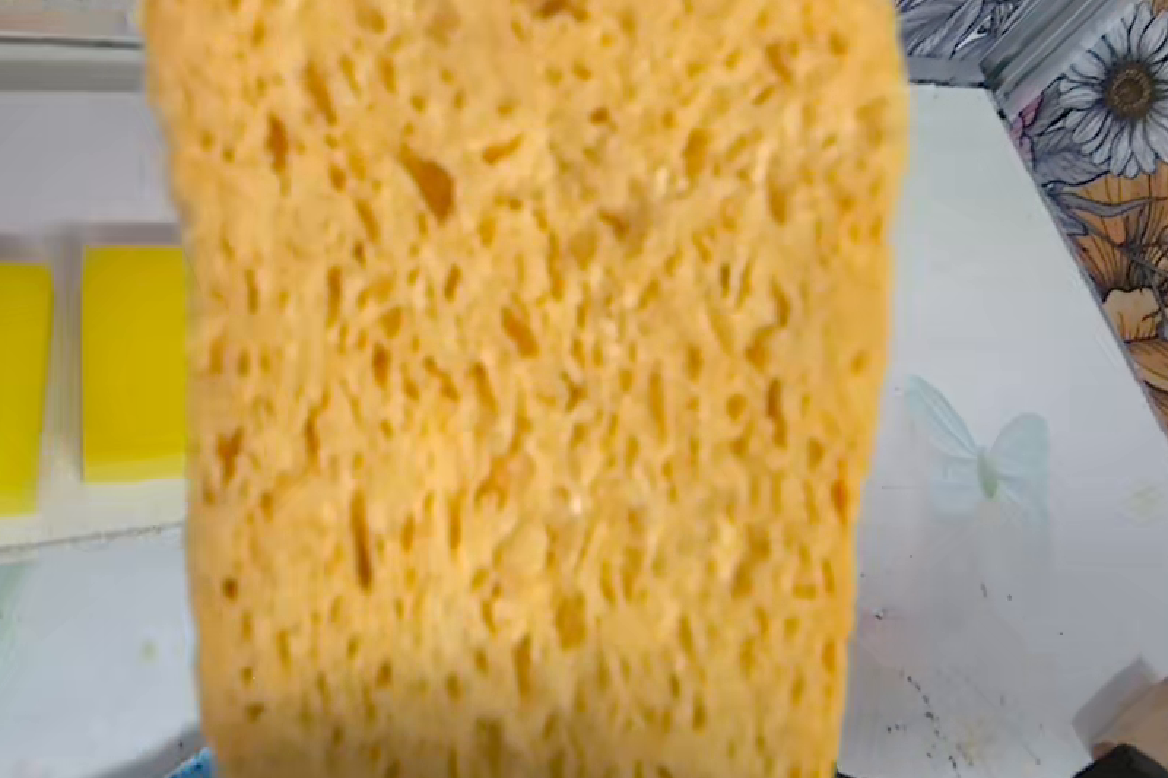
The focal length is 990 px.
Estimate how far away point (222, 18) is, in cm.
6.6
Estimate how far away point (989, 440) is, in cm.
62.3
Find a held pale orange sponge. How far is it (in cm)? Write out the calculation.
Pixel: (521, 343)
Endpoints: (190, 485), (862, 485)
Apparent size = 862 − 190 = 672 px
Real size ≈ 4.9 cm
Distance = focal length × real size ÷ apparent size = 990 × 4.9 ÷ 672 = 7.2 cm
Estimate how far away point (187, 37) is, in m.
0.066
